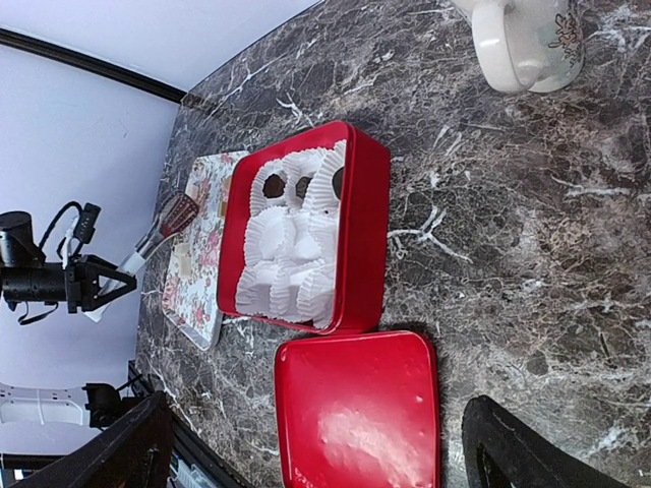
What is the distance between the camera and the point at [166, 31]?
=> 58.7 cm
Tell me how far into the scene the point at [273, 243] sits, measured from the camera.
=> 39.7 cm
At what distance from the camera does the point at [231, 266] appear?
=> 39.9 cm
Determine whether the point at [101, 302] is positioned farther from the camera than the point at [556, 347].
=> yes
